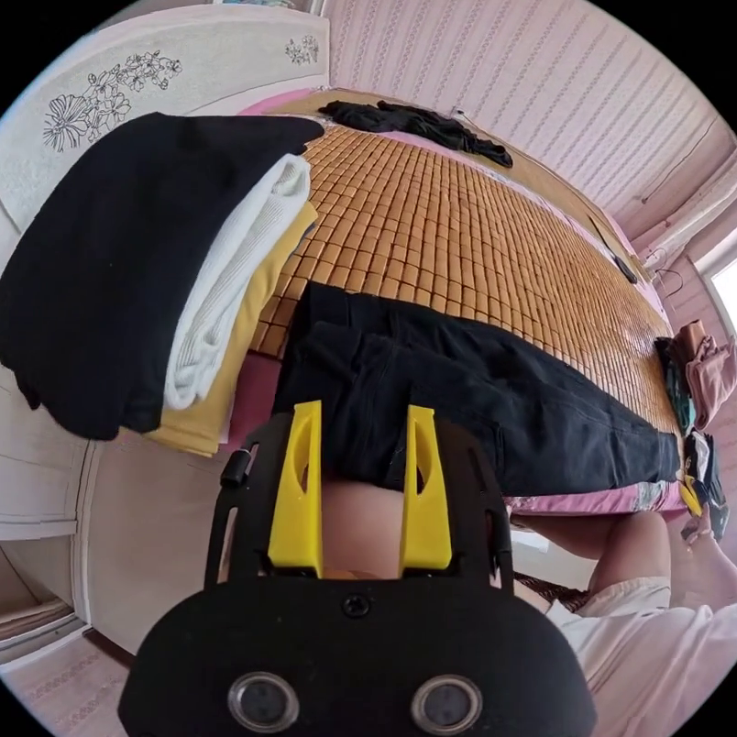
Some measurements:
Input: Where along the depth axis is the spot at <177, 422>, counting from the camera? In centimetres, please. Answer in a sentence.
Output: I'd say 19.0 cm.
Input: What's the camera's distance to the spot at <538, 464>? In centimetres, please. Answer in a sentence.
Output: The spot at <538, 464> sits about 25.6 cm away.
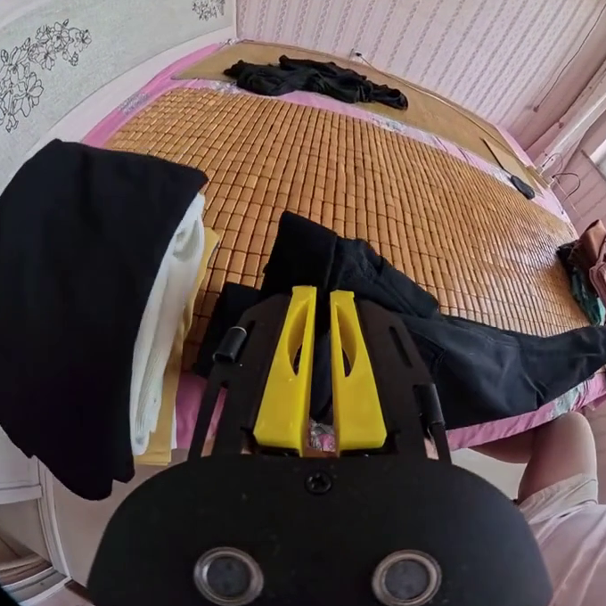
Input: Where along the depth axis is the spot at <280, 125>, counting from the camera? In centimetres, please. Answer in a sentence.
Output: I'd say 62.4 cm.
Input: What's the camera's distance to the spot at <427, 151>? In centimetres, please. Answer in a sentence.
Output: The spot at <427, 151> sits about 74.4 cm away.
